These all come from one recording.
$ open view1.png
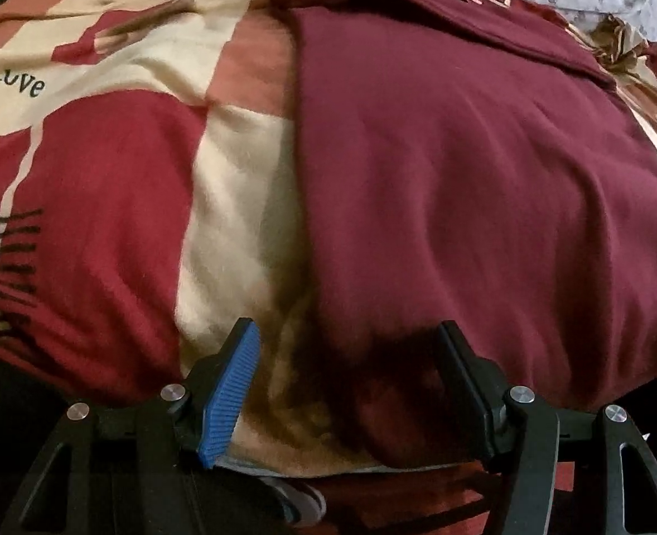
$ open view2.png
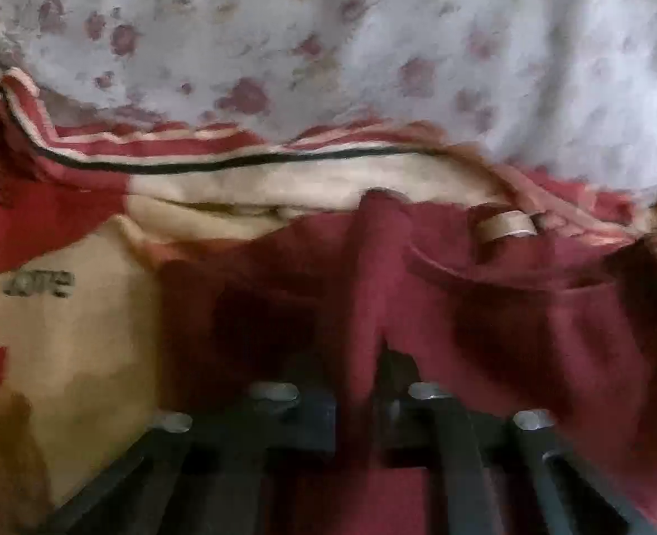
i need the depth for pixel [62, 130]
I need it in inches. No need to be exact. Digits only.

7

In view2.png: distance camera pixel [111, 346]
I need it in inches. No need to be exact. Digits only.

5

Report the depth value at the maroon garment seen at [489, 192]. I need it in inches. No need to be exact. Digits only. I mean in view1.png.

6

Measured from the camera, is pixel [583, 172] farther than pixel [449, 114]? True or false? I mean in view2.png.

True.

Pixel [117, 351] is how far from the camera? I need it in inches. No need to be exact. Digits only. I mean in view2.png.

5

